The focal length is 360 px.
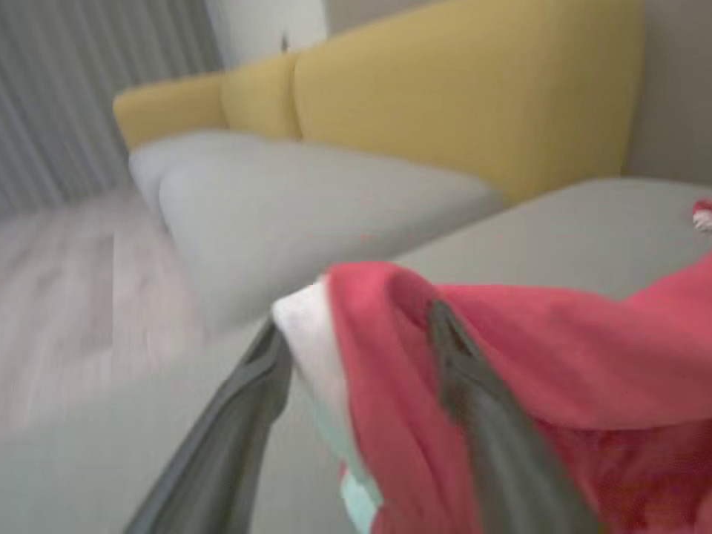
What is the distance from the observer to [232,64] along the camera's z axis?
2933 mm

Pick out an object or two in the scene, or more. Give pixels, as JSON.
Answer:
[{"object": "red cloth", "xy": [589, 356]}]

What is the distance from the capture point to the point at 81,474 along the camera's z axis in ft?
0.716

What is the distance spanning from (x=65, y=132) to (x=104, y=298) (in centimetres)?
225.2

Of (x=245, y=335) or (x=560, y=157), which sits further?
(x=560, y=157)

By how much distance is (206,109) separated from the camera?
2.407 meters

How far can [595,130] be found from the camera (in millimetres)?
690

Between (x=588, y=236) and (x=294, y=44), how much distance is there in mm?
2011

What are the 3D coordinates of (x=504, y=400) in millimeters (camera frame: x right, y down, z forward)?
(30, 27, 72)

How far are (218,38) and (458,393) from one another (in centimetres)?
368.1

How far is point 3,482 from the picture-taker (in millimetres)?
225

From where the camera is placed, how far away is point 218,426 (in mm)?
66

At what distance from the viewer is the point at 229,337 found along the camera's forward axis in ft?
1.121

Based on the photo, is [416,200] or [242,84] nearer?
[416,200]

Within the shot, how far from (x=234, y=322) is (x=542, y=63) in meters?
0.657

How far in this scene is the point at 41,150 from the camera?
2674mm

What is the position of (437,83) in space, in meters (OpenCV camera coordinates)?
(0.181, -0.407, 0.812)

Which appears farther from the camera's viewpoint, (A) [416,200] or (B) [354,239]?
(A) [416,200]
